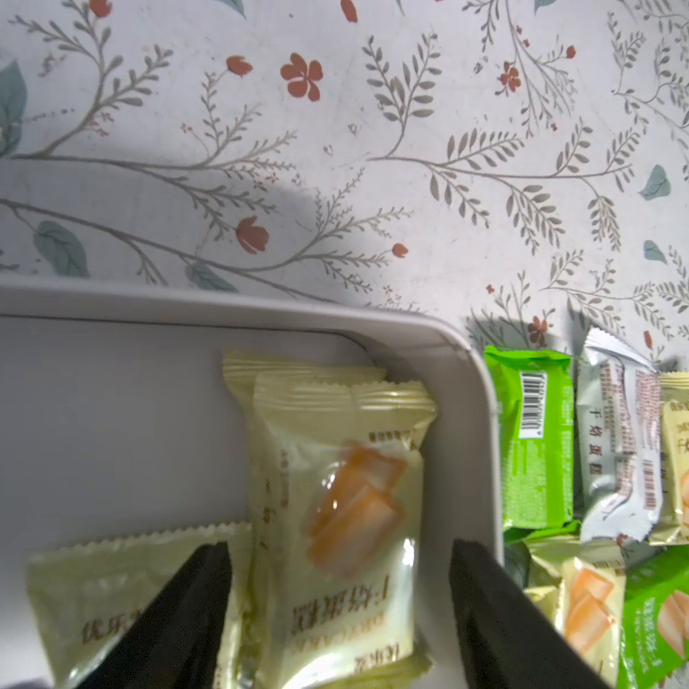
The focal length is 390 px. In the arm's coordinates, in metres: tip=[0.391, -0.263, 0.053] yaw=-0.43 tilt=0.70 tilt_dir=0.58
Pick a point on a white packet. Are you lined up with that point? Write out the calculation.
White packet: pixel (616, 379)
Where the gripper would land, going straight down: (334, 562)
Error right in the image ≈ 0.146 m
Error up in the image ≈ 0.043 m
Image right, in the arm's axes = (cos(yaw), sin(yaw)) = (cos(-0.43), sin(-0.43)) = (0.909, -0.417)
Image up, in the arm's axes = (-sin(yaw), cos(yaw)) = (0.417, 0.909)
Move = error right × image right + error up × image up = 0.146 × (0.909, -0.417) + 0.043 × (0.417, 0.909) = (0.151, -0.022) m
Goal = tip + move = (0.391, -0.263) + (0.151, -0.022) = (0.542, -0.285) m
Distance to move = √(0.151² + (-0.022)²) = 0.153 m
Lined up (within 0.02 m)? 0.153 ≥ 0.02, so no
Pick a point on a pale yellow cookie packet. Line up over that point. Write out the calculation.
Pale yellow cookie packet: pixel (341, 436)
Where the gripper would land, going straight down: (334, 562)
Error right in the image ≈ 0.001 m
Error up in the image ≈ 0.029 m
Image right, in the arm's axes = (cos(yaw), sin(yaw)) = (cos(-0.43), sin(-0.43)) = (0.909, -0.417)
Image up, in the arm's axes = (-sin(yaw), cos(yaw)) = (0.417, 0.909)
Move = error right × image right + error up × image up = 0.001 × (0.909, -0.417) + 0.029 × (0.417, 0.909) = (0.013, 0.026) m
Goal = tip + move = (0.391, -0.263) + (0.013, 0.026) = (0.404, -0.237) m
Distance to move = √(0.013² + 0.026²) = 0.029 m
Lined up before moving (within 0.02 m)? 0.029 ≥ 0.02, so no
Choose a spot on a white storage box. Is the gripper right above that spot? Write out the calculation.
White storage box: pixel (11, 417)
Where the gripper would land, going straight down: (334, 562)
Error right in the image ≈ -0.076 m
Error up in the image ≈ 0.033 m
Image right, in the arm's axes = (cos(yaw), sin(yaw)) = (cos(-0.43), sin(-0.43)) = (0.909, -0.417)
Image up, in the arm's axes = (-sin(yaw), cos(yaw)) = (0.417, 0.909)
Move = error right × image right + error up × image up = -0.076 × (0.909, -0.417) + 0.033 × (0.417, 0.909) = (-0.055, 0.062) m
Goal = tip + move = (0.391, -0.263) + (-0.055, 0.062) = (0.336, -0.201) m
Distance to move = √((-0.055)² + 0.062²) = 0.083 m
Lined up (within 0.02 m)? 0.083 ≥ 0.02, so no
